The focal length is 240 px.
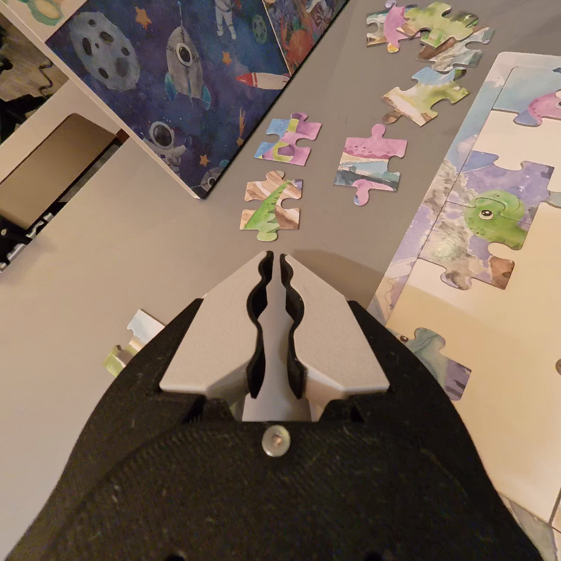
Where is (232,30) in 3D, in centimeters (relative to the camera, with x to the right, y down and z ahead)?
(-3.6, -18.5, 17.4)

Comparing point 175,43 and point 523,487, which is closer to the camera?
point 523,487

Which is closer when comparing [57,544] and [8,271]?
[57,544]

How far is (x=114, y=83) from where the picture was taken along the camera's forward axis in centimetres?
13.6

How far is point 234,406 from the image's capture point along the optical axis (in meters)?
0.071

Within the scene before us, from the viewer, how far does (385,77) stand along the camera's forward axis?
204 mm

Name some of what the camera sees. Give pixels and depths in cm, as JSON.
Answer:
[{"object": "puzzle tray", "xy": [485, 349], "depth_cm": 12.9}, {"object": "grey table", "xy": [136, 258], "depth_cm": 19.8}]

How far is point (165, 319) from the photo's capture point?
176 millimetres

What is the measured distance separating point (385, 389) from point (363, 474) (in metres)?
0.024

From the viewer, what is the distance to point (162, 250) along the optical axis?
0.195 m

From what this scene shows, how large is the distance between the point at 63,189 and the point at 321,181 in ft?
0.884

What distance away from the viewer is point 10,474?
162mm

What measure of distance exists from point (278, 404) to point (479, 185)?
19.4 cm

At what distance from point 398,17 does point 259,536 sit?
363mm

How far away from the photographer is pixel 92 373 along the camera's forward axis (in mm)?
173

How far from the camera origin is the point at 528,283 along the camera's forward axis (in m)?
0.134

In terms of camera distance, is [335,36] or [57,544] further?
[335,36]

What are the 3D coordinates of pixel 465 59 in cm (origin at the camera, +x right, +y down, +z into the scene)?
(15.1, -18.0, 19.2)
